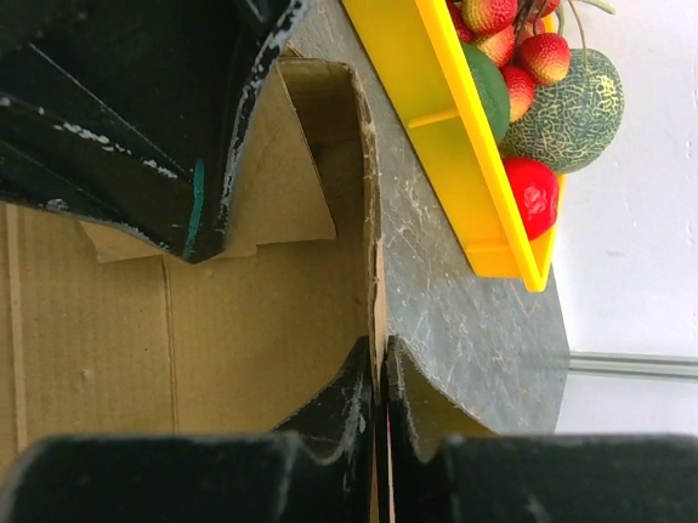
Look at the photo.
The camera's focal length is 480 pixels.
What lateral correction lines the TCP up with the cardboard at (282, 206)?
3.0 cm to the left
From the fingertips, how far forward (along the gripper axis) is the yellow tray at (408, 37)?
20.6 cm
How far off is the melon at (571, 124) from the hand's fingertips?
34.1 cm
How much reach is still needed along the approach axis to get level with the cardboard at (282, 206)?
3.6 cm
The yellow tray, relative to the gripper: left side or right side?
right
